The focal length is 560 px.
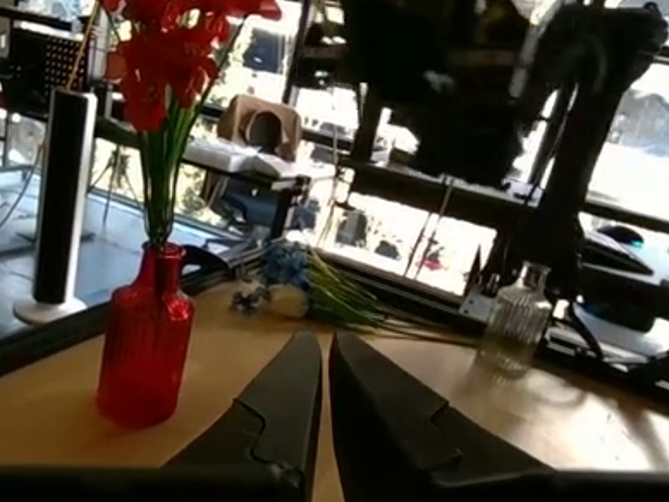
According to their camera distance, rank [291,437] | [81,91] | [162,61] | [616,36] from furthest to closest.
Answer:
[81,91] > [616,36] > [162,61] > [291,437]

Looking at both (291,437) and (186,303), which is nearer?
(291,437)

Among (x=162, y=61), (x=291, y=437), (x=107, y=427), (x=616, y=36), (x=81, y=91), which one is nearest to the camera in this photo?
(x=291, y=437)

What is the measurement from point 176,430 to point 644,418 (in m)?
0.53

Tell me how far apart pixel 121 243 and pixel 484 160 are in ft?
10.92

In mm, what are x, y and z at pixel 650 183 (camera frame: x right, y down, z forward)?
(1893, -408, 3571)

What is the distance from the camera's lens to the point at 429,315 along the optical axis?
2.583 feet

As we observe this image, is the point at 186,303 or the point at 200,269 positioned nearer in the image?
the point at 186,303

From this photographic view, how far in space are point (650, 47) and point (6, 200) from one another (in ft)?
13.20

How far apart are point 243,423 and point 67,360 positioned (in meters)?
0.43

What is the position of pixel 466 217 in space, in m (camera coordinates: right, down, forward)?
(0.267, -0.068, 1.180)

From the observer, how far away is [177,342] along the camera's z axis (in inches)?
14.90

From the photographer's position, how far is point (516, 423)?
0.56 meters

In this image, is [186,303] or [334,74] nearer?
[186,303]

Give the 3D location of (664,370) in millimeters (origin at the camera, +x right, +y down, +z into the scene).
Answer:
(404, 148, 727)

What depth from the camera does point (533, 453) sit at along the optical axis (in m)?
0.51

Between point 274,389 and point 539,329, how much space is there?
2.141 feet

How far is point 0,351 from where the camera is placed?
1.268 feet

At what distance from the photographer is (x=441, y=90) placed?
1.437 feet

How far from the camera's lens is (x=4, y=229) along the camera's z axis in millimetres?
3184

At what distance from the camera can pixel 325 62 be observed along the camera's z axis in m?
0.45

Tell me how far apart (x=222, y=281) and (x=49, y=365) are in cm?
29.8

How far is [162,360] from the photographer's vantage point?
37.4 cm
